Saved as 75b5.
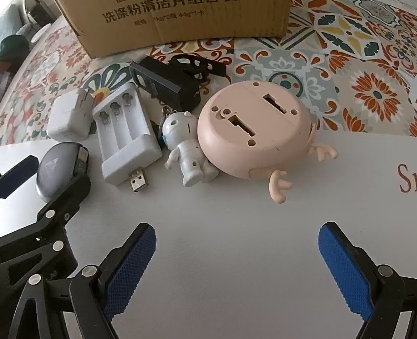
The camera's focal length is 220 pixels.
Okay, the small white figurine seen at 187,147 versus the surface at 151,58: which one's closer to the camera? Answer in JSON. {"answer": "small white figurine seen at 187,147"}
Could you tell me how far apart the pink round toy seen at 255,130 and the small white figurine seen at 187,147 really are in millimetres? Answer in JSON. {"answer_mm": 45}
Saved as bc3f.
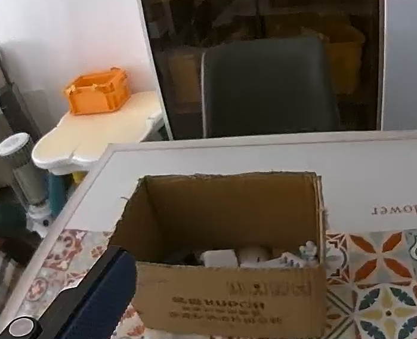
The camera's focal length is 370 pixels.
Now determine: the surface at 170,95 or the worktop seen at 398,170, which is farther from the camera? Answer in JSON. {"answer": "surface at 170,95"}
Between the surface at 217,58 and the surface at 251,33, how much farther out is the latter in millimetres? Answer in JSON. {"answer_mm": 279}
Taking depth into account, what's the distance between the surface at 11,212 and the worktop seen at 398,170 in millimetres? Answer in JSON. {"answer_mm": 771}
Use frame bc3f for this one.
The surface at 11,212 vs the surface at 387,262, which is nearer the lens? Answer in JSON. {"answer": "surface at 387,262"}
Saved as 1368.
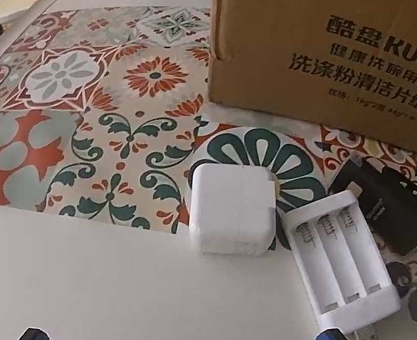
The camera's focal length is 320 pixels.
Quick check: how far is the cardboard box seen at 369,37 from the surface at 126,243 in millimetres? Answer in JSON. {"answer_mm": 194}
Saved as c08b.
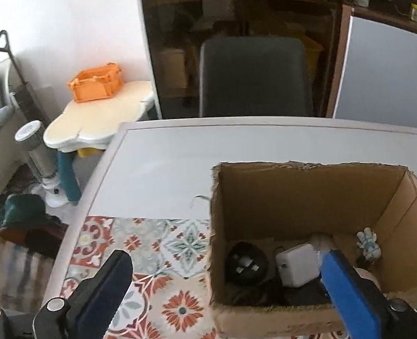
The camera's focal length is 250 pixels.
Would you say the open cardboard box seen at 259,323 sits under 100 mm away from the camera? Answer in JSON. {"answer": false}
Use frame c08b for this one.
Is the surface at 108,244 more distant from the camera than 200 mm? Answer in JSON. {"answer": true}
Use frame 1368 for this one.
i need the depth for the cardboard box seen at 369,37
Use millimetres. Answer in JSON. {"answer_mm": 168}
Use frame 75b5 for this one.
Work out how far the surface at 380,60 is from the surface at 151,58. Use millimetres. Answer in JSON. {"answer_mm": 239}
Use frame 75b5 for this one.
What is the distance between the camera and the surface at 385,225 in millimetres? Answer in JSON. {"answer_mm": 115}
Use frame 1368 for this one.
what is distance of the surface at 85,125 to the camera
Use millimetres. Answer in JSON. {"answer_mm": 233}
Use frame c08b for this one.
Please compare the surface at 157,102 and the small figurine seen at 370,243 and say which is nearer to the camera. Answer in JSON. {"answer": "small figurine seen at 370,243"}
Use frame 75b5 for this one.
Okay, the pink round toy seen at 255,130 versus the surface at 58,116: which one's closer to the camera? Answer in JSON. {"answer": "pink round toy seen at 255,130"}
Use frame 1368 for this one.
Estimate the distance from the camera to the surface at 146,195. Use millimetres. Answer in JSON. {"answer_mm": 198}
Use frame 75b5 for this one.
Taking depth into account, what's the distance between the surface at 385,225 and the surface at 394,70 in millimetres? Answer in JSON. {"answer_mm": 172}
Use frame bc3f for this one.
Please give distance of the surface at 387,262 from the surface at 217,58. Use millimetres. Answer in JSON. {"answer_mm": 789}
